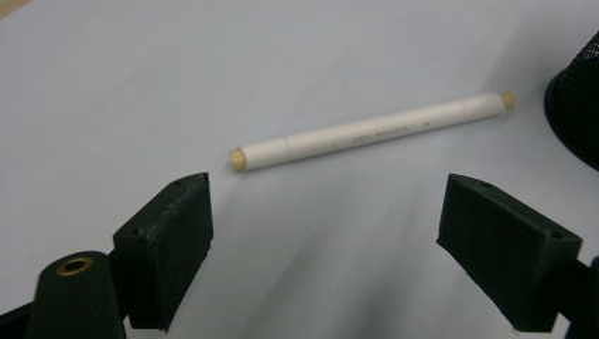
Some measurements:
Q: Say how much deeper the point at [26, 133] sits than the point at [151, 249]. Measure in cm. Number only.
A: 12.2
Q: Let me know the depth of the point at [533, 276]. Measure in cm. Number only.
A: 6.3
Q: Can you tell me which is farther away, the point at [294, 262] or the point at [424, 88]?
A: point at [424, 88]
Q: Guess how far the point at [440, 105] is from the lens. Measure in cm. Number only.
A: 15.7
Q: Give the range difference of the point at [132, 69] relative to the white marker pen at [370, 130]. Measure in cm. Number only.
A: 5.2
